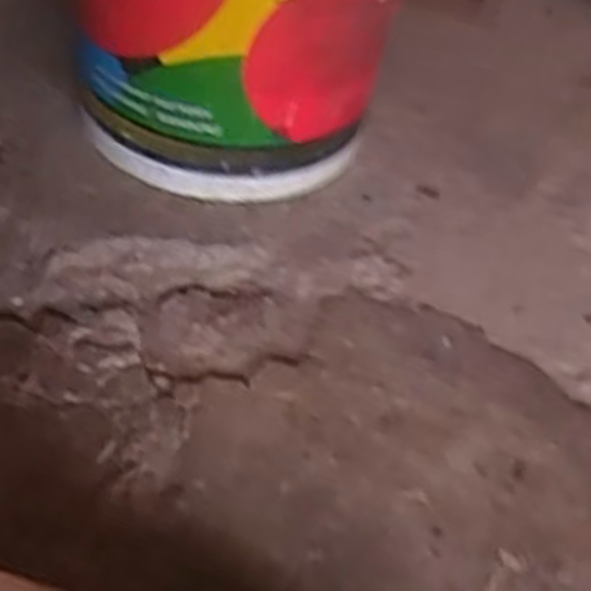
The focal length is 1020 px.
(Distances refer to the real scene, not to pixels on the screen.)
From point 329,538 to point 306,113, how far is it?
332 mm

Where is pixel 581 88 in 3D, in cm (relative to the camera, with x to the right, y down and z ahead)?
(29.9, -21.6, 106.9)

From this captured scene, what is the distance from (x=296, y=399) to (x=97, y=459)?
0.468 feet

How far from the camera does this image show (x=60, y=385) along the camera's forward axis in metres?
0.71

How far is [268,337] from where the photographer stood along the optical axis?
0.77 metres

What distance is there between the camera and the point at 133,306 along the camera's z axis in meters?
0.79

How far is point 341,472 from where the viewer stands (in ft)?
2.24

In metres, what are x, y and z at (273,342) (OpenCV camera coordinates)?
(-0.017, 0.034, 0.760)

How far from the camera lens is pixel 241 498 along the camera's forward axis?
26.00 inches

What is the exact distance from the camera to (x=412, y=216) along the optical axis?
34.99 inches

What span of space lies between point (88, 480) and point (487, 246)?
0.40 metres

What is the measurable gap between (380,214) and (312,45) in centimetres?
18.4

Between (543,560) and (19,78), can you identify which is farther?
(19,78)

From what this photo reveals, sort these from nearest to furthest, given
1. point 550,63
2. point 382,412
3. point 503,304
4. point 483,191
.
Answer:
point 382,412
point 503,304
point 483,191
point 550,63

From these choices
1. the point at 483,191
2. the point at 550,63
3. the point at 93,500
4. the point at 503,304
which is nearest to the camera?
the point at 93,500

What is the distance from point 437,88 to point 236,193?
0.902 ft

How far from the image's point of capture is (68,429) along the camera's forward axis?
68.2 centimetres

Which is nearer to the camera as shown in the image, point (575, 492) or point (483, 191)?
point (575, 492)

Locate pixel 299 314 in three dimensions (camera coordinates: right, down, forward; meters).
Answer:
(0.003, 0.013, 0.788)

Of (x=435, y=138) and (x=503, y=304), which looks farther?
(x=435, y=138)

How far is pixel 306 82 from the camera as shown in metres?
0.78

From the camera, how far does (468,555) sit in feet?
2.16

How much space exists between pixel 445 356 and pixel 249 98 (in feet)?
0.80
